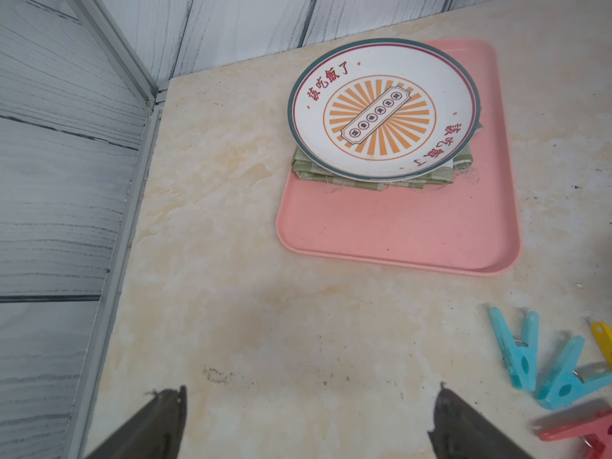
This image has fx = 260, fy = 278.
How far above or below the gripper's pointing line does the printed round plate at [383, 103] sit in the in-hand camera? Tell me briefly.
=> Just 3.5 inches up.
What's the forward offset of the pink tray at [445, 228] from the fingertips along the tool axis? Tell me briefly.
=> The pink tray is 6.4 inches ahead.
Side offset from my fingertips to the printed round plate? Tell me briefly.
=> Just about 3.9 inches right.
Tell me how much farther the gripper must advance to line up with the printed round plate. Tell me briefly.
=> That'd be 10.8 inches.
